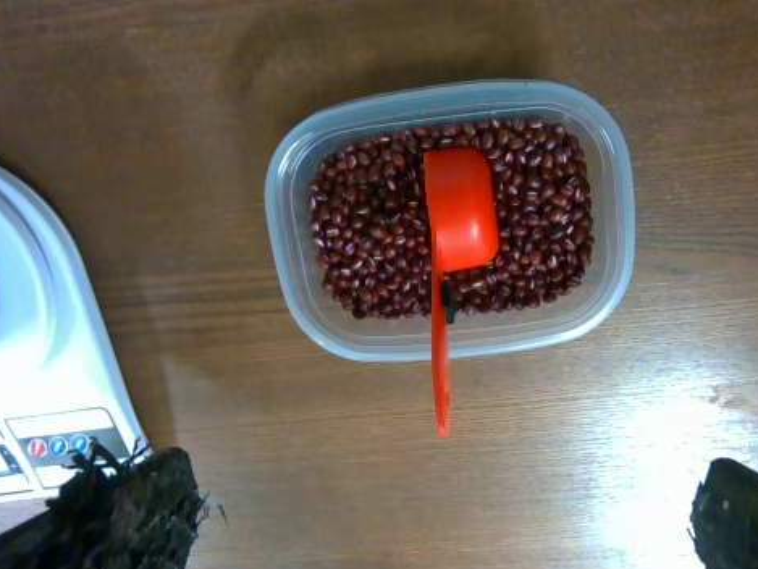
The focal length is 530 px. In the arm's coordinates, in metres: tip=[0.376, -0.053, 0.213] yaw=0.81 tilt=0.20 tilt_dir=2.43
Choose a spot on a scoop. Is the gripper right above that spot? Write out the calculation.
Scoop: pixel (459, 186)
Where the gripper would land: (458, 283)
Gap right in the image ≈ 0.000 m
Gap up in the image ≈ 0.047 m
Image right, in the arm's axes = (cos(yaw), sin(yaw)) = (cos(0.81), sin(0.81)) = (0.689, 0.724)
Image up, in the arm's axes = (-sin(yaw), cos(yaw)) = (-0.724, 0.689)
Move = gap right * image right + gap up * image up = 0.000 * (0.689, 0.724) + 0.047 * (-0.724, 0.689) = (-0.034, 0.032) m
Target = tip + move = (0.376, -0.053) + (-0.034, 0.032) = (0.342, -0.021) m
Distance to move = sqrt((-0.034)^2 + 0.032^2) = 0.047 m
Lined up (within 0.02 m)? 0.047 >= 0.02, so no
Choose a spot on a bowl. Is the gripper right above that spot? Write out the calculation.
Bowl: pixel (369, 340)
Where the gripper would land: (458, 283)
Gap right in the image ≈ -0.043 m
Gap up in the image ≈ -0.026 m
Image right, in the arm's axes = (cos(yaw), sin(yaw)) = (cos(0.81), sin(0.81)) = (0.689, 0.724)
Image up, in the arm's axes = (-sin(yaw), cos(yaw)) = (-0.724, 0.689)
Move = gap right * image right + gap up * image up = -0.043 * (0.689, 0.724) + (-0.026) * (-0.724, 0.689) = (-0.011, -0.049) m
Target = tip + move = (0.376, -0.053) + (-0.011, -0.049) = (0.365, -0.102) m
Distance to move = sqrt((-0.011)^2 + (-0.049)^2) = 0.050 m
Lined up (within 0.02 m)? 0.050 >= 0.02, so no
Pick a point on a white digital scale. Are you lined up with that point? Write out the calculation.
White digital scale: pixel (34, 401)
Where the gripper would land: (458, 283)
Gap right in the image ≈ -0.257 m
Gap up in the image ≈ -0.084 m
Image right, in the arm's axes = (cos(yaw), sin(yaw)) = (cos(0.81), sin(0.81)) = (0.689, 0.724)
Image up, in the arm's axes = (-sin(yaw), cos(yaw)) = (-0.724, 0.689)
Move = gap right * image right + gap up * image up = -0.257 * (0.689, 0.724) + (-0.084) * (-0.724, 0.689) = (-0.116, -0.244) m
Target = tip + move = (0.376, -0.053) + (-0.116, -0.244) = (0.260, -0.297) m
Distance to move = sqrt((-0.116)^2 + (-0.244)^2) = 0.270 m
Lined up (within 0.02 m)? 0.270 >= 0.02, so no
